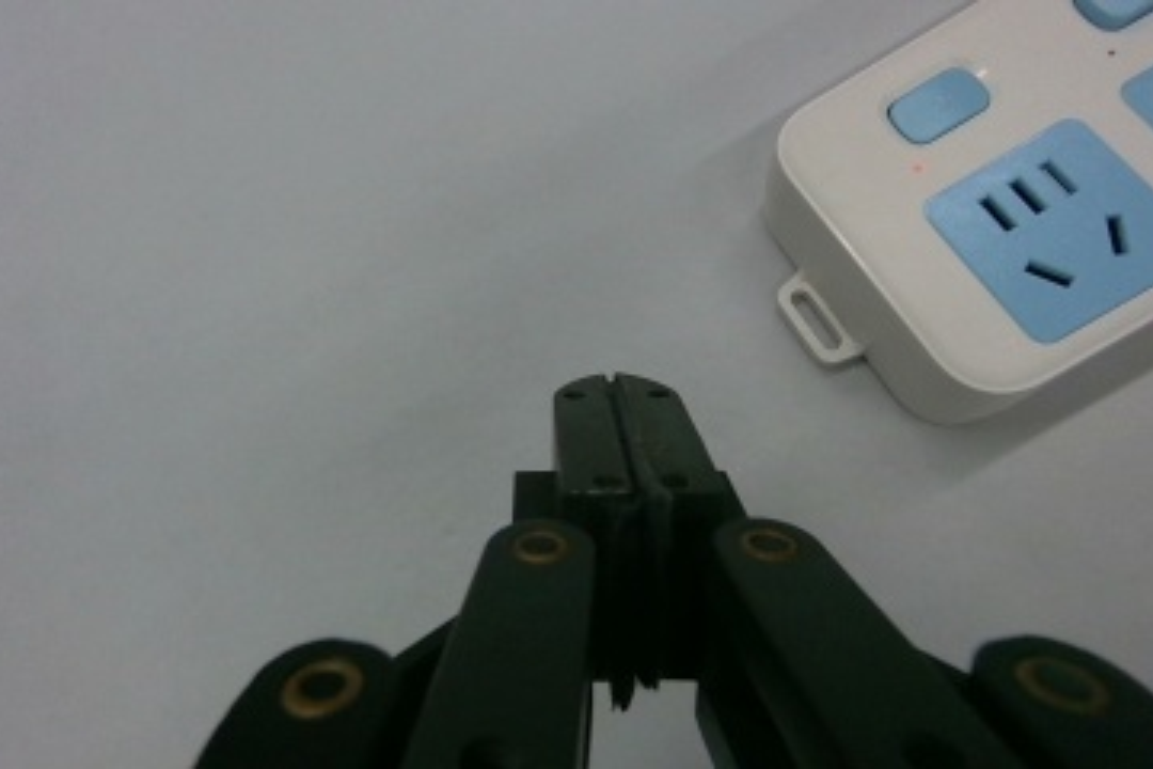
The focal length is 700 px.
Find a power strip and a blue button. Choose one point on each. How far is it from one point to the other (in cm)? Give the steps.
Power strip: pixel (1000, 184), depth ≈ 13.0 cm
Blue button: pixel (946, 100), depth ≈ 13.7 cm
Difference across the image ≈ 2.0 cm
Depth difference = 13.7 − 13.0 = 0.7 cm
Distance = √(difference across the image² + depth difference²) = √(2.0² + 0.7²) = 2.1 cm
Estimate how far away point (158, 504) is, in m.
0.179
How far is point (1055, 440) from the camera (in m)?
0.144
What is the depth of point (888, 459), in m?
0.149
